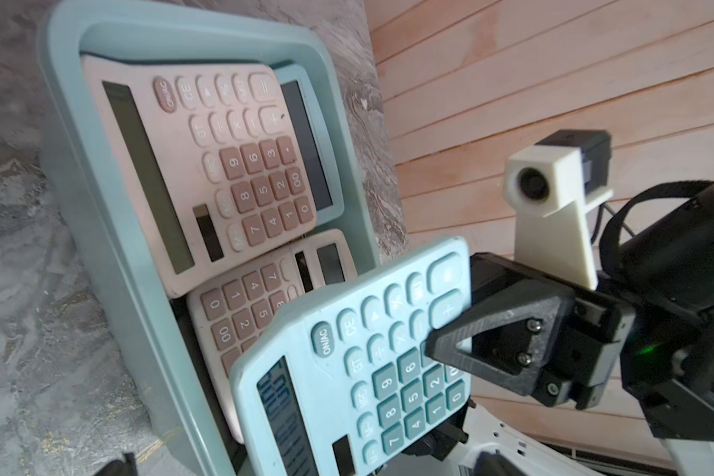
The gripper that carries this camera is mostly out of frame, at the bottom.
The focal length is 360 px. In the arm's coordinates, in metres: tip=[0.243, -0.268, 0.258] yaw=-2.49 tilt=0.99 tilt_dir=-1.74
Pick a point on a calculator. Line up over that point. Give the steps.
Calculator: pixel (340, 393)
Spot straight below the gripper: (53, 378)
Offset right in the picture ≈ 0.071 m
Offset up in the picture ≈ 0.004 m
Picture right, in the arm's axes = (cos(yaw), sin(yaw)) = (cos(-2.49), sin(-2.49)) = (-0.795, -0.606)
Picture up, in the arm's axes = (-sin(yaw), cos(yaw)) = (0.606, -0.795)
Move = offset right · picture right + offset up · picture up = 0.071 · (-0.795, -0.606) + 0.004 · (0.606, -0.795) = (-0.054, -0.046) m
New position = tip + move = (0.243, -0.268) + (-0.054, -0.046) = (0.189, -0.314) m
Length of the move = √((-0.054)² + (-0.046)²) = 0.071 m
Lined up to begin with (within 0.02 m)? 0.071 ≥ 0.02, so no
